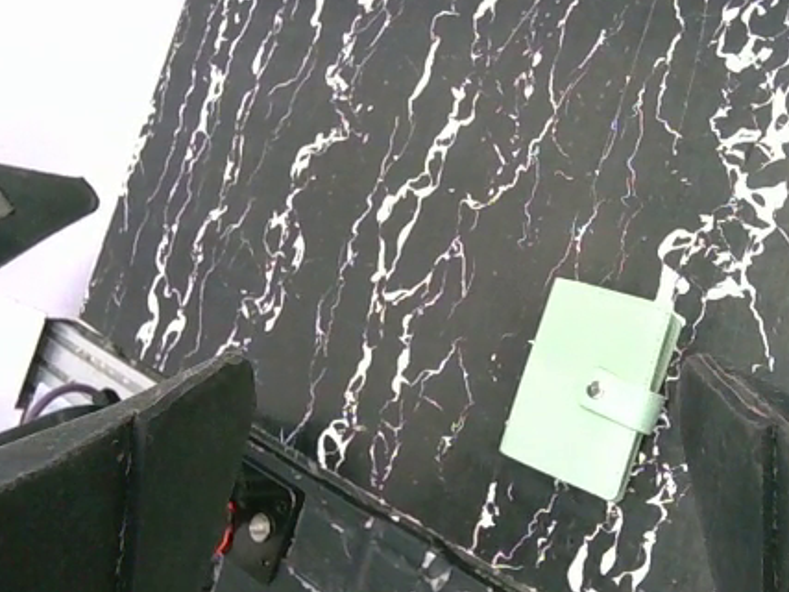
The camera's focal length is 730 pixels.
**Question:** How far ahead of your fingertips is the pale green card holder near (586, 404), counting only the way the gripper faces in centimetres?
**Answer:** 11.3 centimeters

**Question:** Could you tell me how far to the left or right the pale green card holder near (586, 404) is from the fingers in centimetres?
**Answer:** Right: 5.3 centimeters

